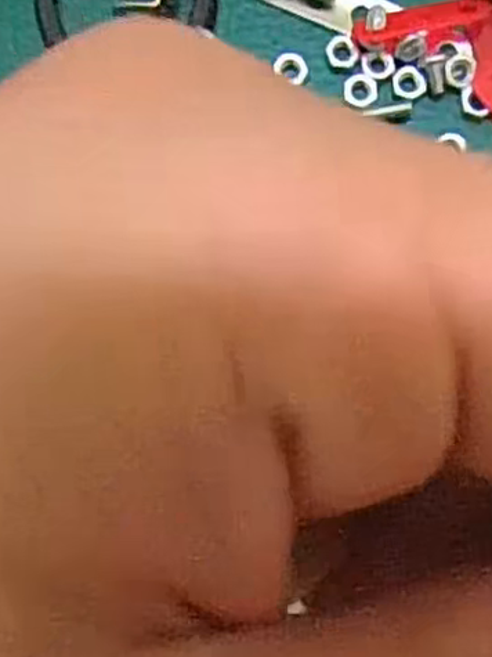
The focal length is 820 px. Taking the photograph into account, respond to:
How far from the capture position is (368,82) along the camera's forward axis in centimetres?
17.6

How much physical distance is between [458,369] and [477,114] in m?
0.136

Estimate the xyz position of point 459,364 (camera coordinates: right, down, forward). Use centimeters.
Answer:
(1.4, 0.2, 5.1)

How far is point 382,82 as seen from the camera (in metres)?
0.176

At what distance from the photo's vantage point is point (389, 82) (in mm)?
176

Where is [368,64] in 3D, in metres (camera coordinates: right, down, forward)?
(0.026, -0.055, 0.176)

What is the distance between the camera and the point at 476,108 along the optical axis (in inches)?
6.84

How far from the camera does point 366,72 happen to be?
0.578 feet

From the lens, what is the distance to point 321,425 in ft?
0.161

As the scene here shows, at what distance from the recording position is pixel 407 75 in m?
0.176

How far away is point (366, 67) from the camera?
176 millimetres

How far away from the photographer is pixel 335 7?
0.587ft

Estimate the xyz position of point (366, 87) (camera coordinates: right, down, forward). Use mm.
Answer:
(26, -51, 176)
